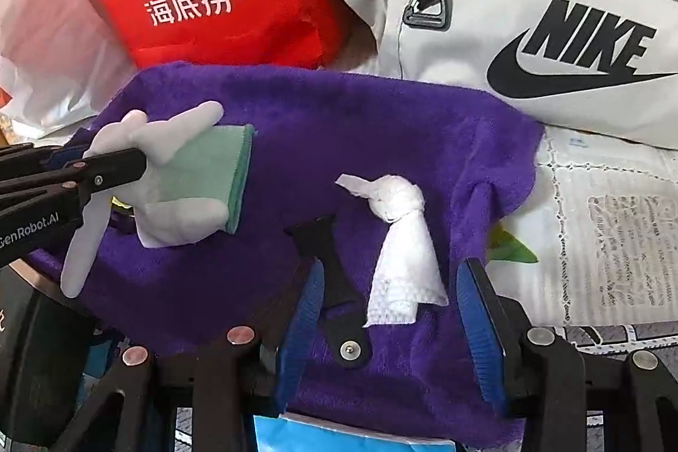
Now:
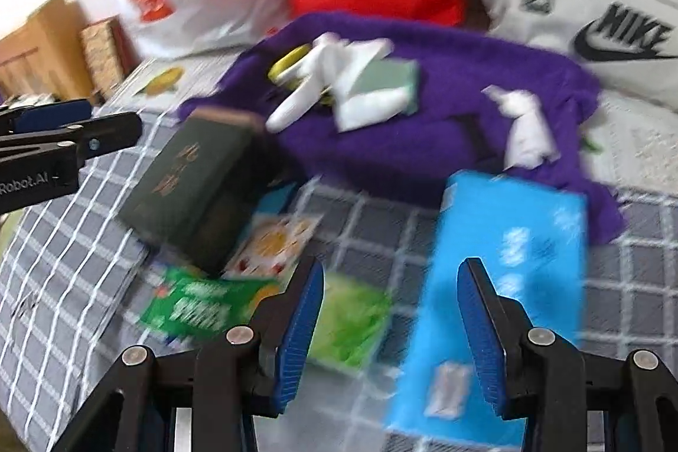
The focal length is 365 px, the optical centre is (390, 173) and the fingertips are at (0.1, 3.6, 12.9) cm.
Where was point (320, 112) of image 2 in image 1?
[125, 231]
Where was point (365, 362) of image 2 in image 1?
out of view
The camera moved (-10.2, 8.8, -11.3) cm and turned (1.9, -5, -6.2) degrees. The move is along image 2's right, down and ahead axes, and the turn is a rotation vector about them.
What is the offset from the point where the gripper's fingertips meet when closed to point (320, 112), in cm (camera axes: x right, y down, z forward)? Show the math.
In image 1: (125, 231)
Lens distortion: too large to triangulate
Estimated depth ≈ 34.6 cm
Right of the camera ≈ -6.8 cm
Down from the camera ≈ -5.9 cm
Offset = (right, down, depth) - fingertips = (-6.8, -5.9, 34.6) - (0.1, 3.6, 12.9) = (-6.9, -9.5, 21.7) cm
Would the fingertips close on that exact spot? no
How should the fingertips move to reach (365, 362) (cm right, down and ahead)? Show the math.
In image 1: out of view, so can't triangulate
Estimated depth ≈ 18.4 cm
Right of the camera ≈ -1.4 cm
Down from the camera ≈ 10.5 cm
Offset = (right, down, depth) - fingertips = (-1.4, 10.5, 18.4) - (0.1, 3.6, 12.9) = (-1.5, 6.9, 5.5) cm
Would the fingertips close on that exact spot? no
